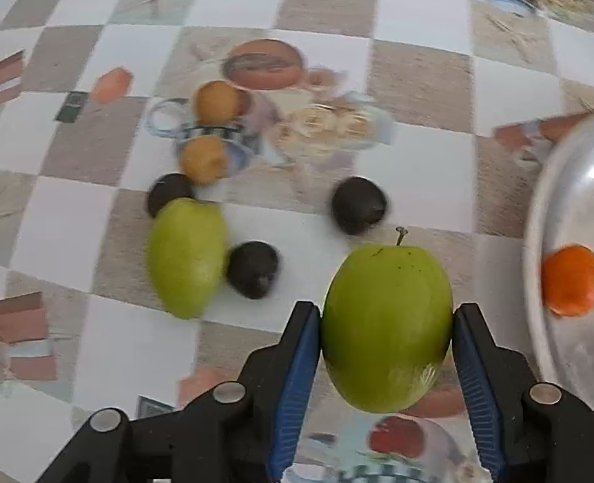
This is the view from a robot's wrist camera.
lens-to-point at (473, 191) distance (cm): 21.3
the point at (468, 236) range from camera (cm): 20.6
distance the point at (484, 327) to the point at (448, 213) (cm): 12.0
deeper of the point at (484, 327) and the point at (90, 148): point at (90, 148)
